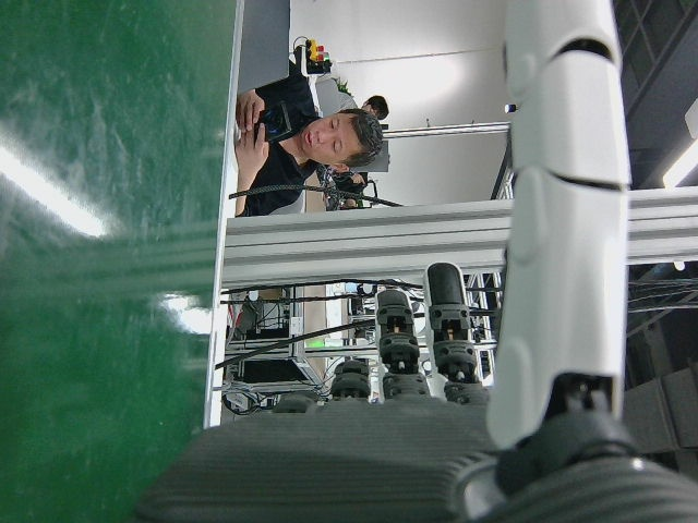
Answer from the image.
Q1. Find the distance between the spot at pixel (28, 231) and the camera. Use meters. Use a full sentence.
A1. The spot at pixel (28, 231) has a depth from the camera of 0.122 m.

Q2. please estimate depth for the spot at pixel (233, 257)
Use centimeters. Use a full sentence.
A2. The range from the camera to the spot at pixel (233, 257) is 46.7 cm.

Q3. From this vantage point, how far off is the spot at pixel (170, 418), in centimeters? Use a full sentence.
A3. The distance from the camera to the spot at pixel (170, 418) is 22.2 cm.

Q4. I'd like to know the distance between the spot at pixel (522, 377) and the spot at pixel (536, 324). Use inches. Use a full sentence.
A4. Taking depth into account, the spot at pixel (522, 377) and the spot at pixel (536, 324) are 0.3 in apart.

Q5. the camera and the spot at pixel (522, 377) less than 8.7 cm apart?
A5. yes

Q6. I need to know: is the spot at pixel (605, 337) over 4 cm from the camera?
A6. yes

